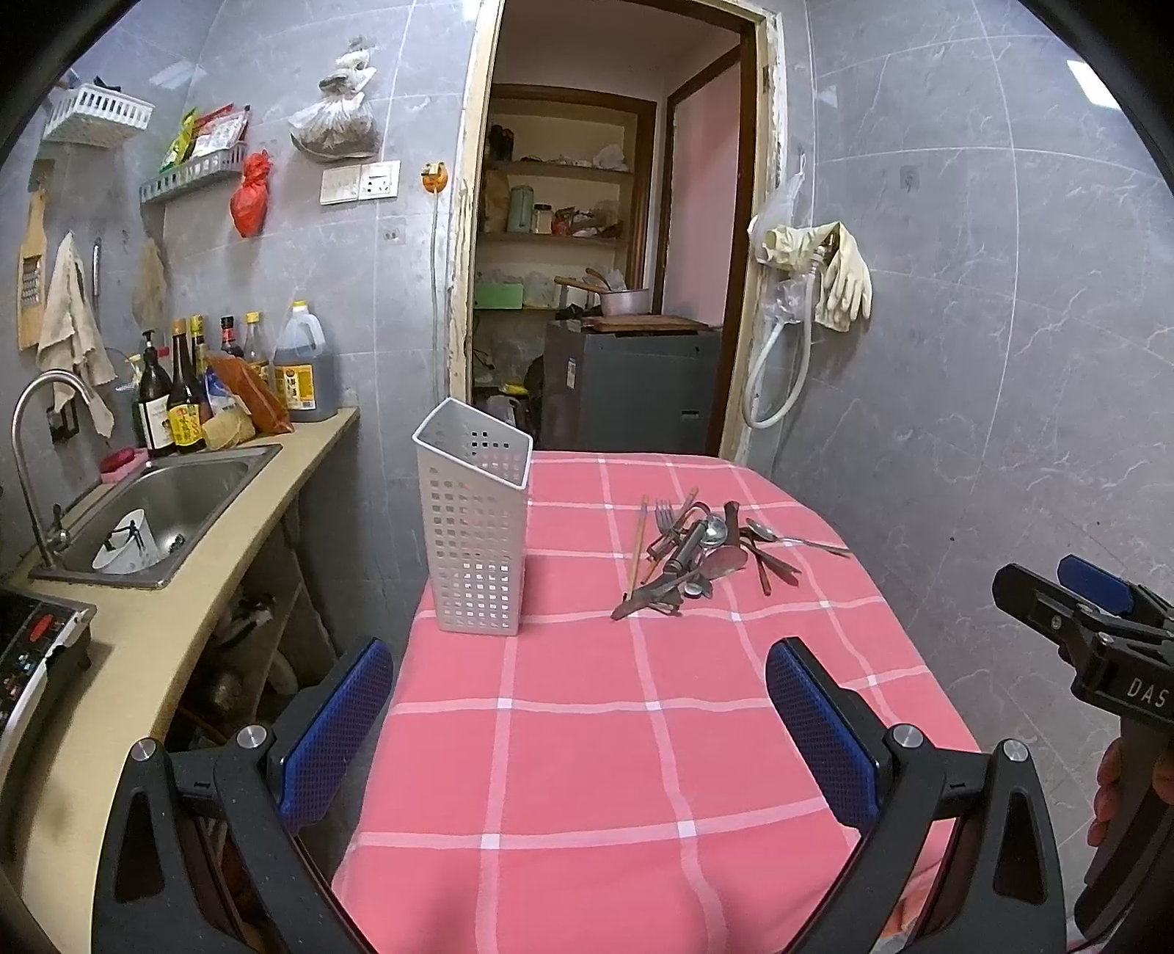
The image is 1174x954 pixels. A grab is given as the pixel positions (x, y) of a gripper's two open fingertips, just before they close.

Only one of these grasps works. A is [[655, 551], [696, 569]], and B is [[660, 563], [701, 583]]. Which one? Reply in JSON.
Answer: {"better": "B", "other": "finger_hits_object"}

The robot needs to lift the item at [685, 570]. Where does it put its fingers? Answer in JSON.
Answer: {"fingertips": [[668, 542], [726, 579]]}

